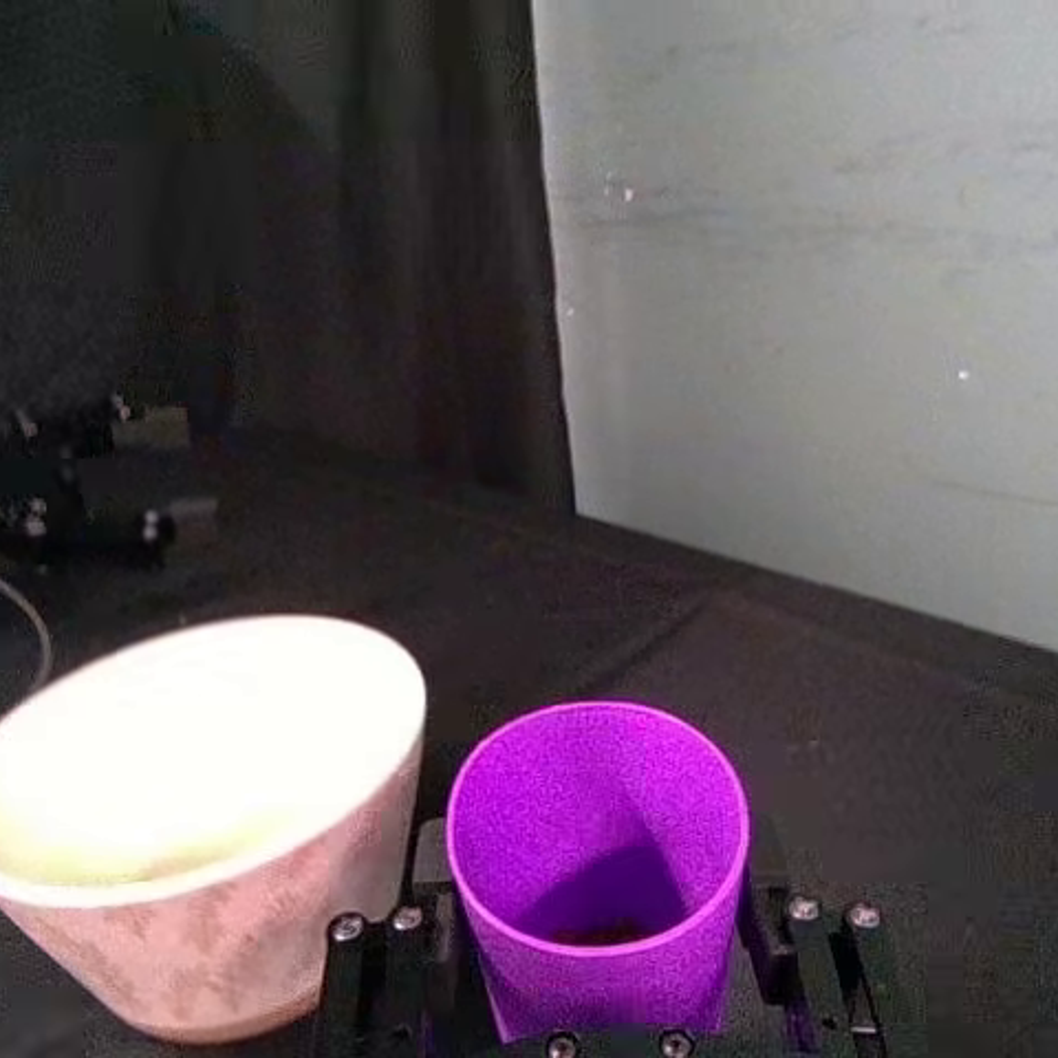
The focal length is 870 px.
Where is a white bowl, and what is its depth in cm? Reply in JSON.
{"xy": [188, 937], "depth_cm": 20.4}
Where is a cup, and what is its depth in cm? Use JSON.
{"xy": [596, 849], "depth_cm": 17.3}
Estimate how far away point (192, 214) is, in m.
0.748
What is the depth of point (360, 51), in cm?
76.0
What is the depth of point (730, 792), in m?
0.152
